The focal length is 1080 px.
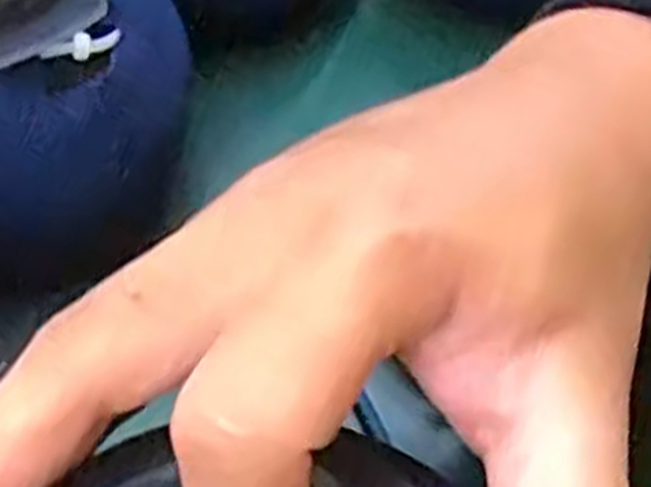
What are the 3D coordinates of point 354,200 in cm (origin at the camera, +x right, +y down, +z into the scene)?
(0.5, -0.8, 19.3)

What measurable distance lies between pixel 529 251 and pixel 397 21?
0.914 ft

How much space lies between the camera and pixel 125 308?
0.643 feet

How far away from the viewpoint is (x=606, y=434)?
0.671 ft

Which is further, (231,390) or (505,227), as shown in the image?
(505,227)

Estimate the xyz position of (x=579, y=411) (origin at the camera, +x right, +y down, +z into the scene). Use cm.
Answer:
(4.7, 3.1, 20.3)

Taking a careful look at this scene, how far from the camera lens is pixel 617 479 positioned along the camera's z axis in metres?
0.200

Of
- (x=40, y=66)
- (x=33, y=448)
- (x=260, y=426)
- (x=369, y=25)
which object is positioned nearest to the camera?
(x=260, y=426)

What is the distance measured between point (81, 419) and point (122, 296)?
23mm

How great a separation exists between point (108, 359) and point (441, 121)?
0.272ft

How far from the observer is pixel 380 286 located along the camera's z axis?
18.3cm

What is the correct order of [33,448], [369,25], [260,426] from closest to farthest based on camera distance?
[260,426] → [33,448] → [369,25]

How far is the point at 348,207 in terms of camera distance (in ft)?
0.629

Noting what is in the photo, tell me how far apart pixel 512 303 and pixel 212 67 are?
0.847 feet

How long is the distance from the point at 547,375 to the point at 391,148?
0.051 m

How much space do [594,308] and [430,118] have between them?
50mm

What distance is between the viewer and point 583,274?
0.211m

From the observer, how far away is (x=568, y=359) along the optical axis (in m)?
0.206

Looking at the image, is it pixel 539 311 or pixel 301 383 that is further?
pixel 539 311

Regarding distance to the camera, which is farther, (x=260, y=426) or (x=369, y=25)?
(x=369, y=25)

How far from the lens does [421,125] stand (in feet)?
0.721

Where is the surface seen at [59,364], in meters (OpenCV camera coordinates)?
(-0.047, 0.022, 0.192)

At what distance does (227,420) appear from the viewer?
16.7cm
